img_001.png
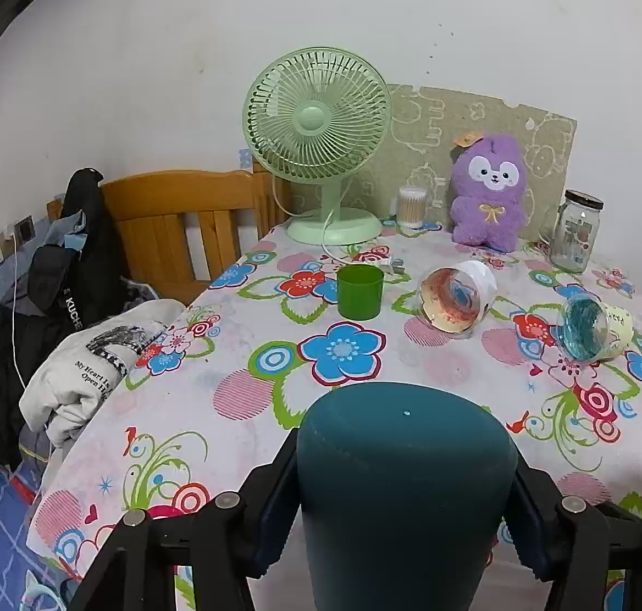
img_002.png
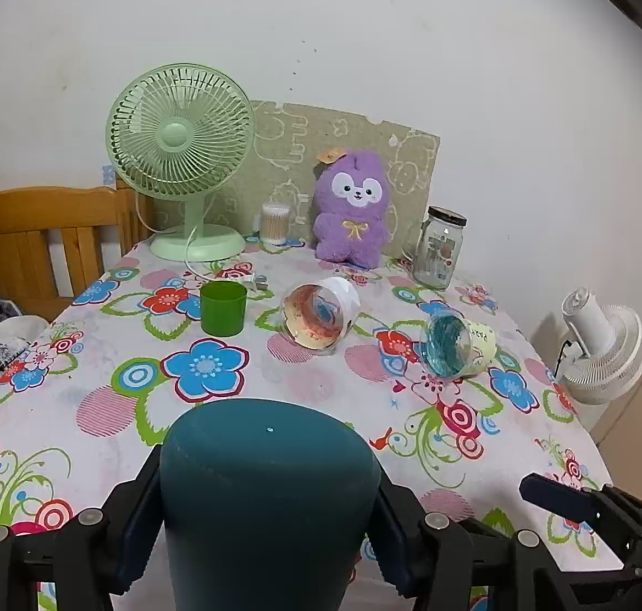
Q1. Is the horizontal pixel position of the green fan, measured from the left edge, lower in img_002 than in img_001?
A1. yes

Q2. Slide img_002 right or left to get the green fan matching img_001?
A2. right

